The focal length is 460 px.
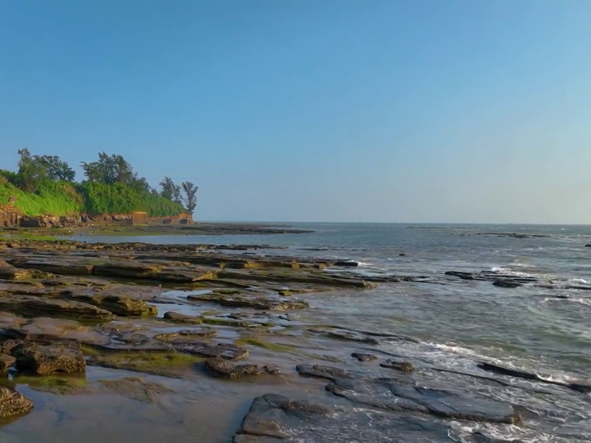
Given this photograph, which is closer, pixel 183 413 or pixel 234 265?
pixel 183 413

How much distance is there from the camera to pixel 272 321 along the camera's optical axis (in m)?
12.9

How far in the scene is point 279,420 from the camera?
5956 mm

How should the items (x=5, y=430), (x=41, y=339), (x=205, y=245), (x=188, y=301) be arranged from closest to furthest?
(x=5, y=430)
(x=41, y=339)
(x=188, y=301)
(x=205, y=245)

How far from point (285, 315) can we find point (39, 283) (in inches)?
325

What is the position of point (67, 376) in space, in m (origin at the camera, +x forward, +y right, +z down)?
(6.83, -3.53, 2.41)

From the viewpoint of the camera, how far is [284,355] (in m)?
9.29

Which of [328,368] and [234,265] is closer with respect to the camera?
[328,368]

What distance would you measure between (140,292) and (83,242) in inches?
1228

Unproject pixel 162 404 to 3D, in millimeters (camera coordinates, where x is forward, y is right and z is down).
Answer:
(6187, -1838, 2522)

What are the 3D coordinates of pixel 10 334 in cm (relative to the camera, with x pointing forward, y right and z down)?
(852, -556, 221)

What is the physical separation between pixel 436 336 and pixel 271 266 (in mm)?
15393

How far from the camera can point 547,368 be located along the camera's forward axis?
32.4ft

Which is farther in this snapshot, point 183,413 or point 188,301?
point 188,301

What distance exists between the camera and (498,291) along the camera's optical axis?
70.6ft

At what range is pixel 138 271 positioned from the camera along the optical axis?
19.4 meters

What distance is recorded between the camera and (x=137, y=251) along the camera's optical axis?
32.1 meters

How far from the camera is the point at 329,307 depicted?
16.0 m

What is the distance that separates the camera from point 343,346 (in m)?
10.7

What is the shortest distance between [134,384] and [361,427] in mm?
3366

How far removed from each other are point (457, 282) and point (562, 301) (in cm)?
611

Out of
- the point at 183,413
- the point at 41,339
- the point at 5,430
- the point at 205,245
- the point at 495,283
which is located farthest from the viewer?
the point at 205,245

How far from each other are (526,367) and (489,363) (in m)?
0.75
